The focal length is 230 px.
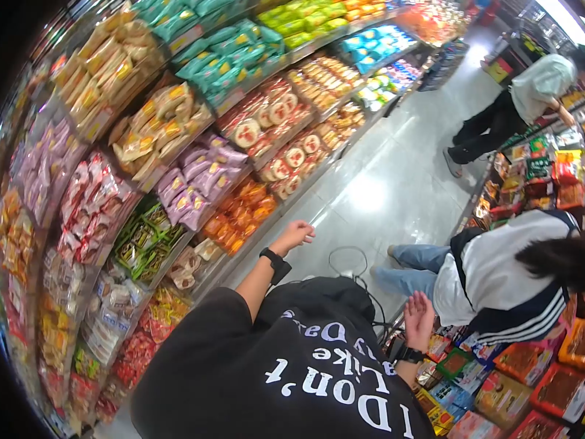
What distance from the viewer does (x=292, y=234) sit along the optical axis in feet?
1.93

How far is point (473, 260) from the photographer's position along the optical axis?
1.821 ft

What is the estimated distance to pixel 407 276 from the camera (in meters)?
1.00

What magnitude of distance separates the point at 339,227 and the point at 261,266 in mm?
1092

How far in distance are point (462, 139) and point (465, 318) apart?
1447mm

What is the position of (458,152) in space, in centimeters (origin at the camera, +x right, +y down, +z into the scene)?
(130.9, -55.4, 138.3)

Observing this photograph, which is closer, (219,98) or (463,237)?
(219,98)

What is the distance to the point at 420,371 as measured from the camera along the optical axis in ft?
2.57

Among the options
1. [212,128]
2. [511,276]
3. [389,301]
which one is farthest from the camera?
[389,301]

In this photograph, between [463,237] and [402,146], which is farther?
[402,146]

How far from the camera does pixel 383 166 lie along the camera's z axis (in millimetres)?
1577

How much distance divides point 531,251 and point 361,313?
1.582 ft

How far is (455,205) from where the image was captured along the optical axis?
1.54 m

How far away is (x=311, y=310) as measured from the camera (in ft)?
1.47

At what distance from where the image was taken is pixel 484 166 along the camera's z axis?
1520mm

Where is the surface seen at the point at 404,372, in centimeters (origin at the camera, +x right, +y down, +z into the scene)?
(24.8, 36.0, 38.7)

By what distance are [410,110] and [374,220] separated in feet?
3.40

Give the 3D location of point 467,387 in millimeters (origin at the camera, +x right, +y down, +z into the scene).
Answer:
(695, 709, 513)

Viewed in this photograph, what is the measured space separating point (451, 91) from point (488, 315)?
2.35m

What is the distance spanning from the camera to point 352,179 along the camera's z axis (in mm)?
1559

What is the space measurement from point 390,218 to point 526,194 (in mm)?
1075

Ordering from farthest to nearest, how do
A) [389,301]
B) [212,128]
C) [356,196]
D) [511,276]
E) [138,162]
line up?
[356,196], [389,301], [212,128], [138,162], [511,276]

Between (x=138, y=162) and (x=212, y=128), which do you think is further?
(x=212, y=128)
